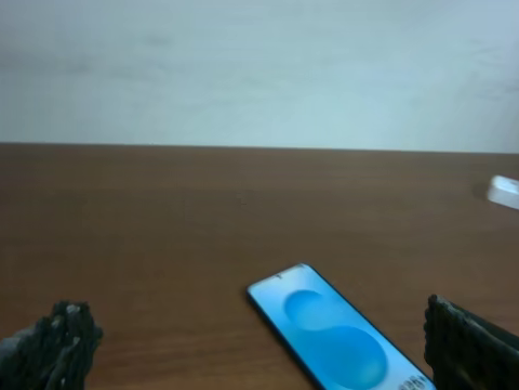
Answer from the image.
Query: Up or down in my own frame, to aim at the phone?
A. down
B. up
Result: A
